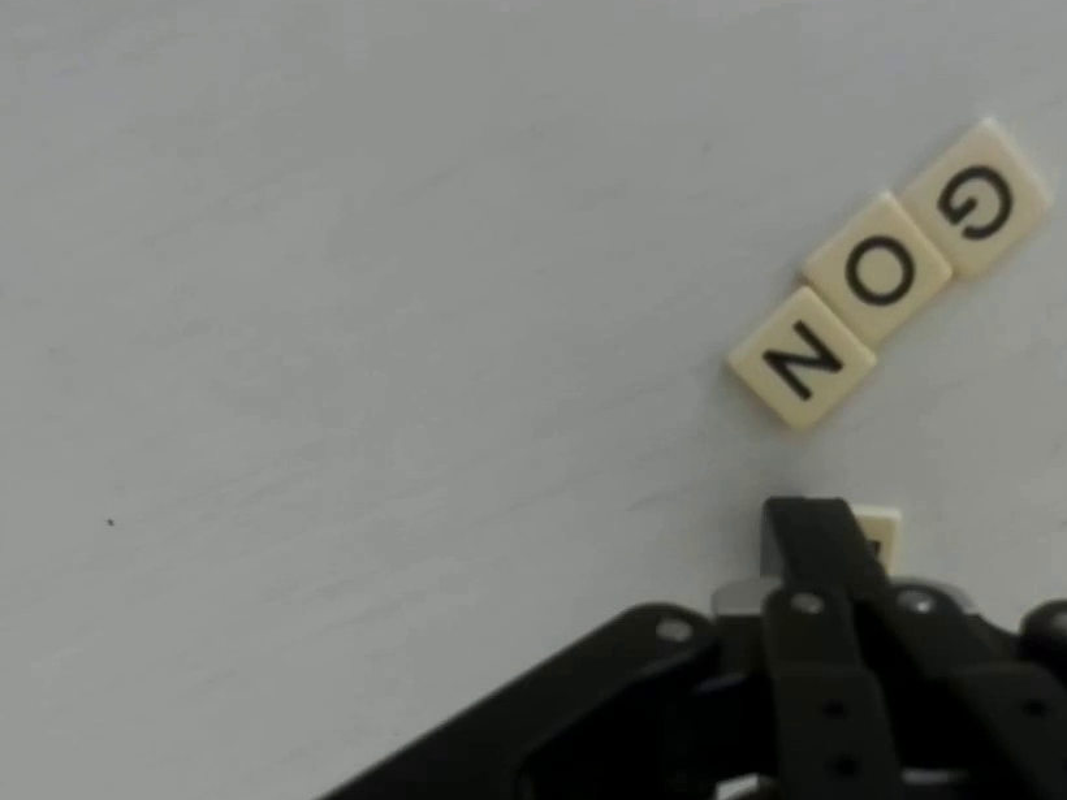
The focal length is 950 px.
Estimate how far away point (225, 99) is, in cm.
15.0
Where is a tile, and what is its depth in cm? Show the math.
Location: (979, 199)
Endpoints: (932, 240), (1026, 160)
Apparent size = sqrt((1026 - 932)^2 + (240 - 160)^2) = 123 px
Real size ≈ 1.9 cm
Distance = focal length * real size / apparent size = 950 * 1.9 / 123 = 14.7 cm
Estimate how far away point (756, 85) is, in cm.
15.1
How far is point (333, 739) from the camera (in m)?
0.188
